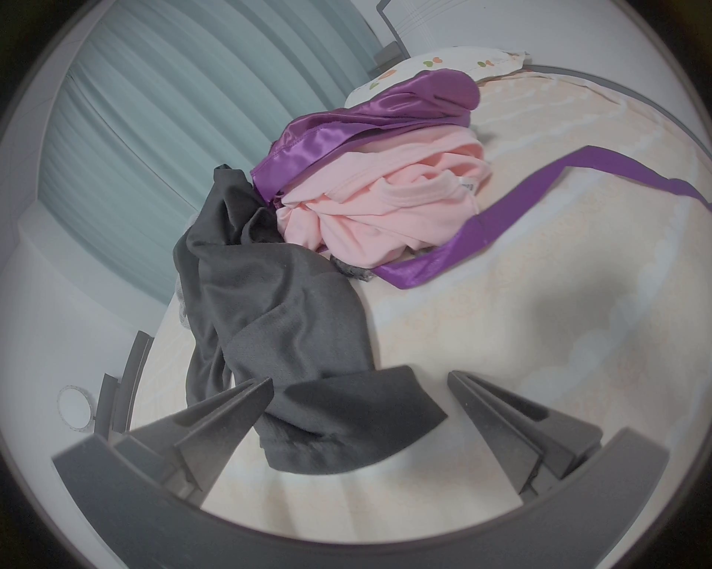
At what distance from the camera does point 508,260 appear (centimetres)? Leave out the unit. 8.7
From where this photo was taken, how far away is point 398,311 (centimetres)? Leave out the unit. 11.0
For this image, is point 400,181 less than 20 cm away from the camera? Yep.
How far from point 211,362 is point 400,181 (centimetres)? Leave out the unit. 27.7
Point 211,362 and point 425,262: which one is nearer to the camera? point 425,262
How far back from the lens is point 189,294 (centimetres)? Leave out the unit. 23.9
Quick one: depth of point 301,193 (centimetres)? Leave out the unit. 14.4
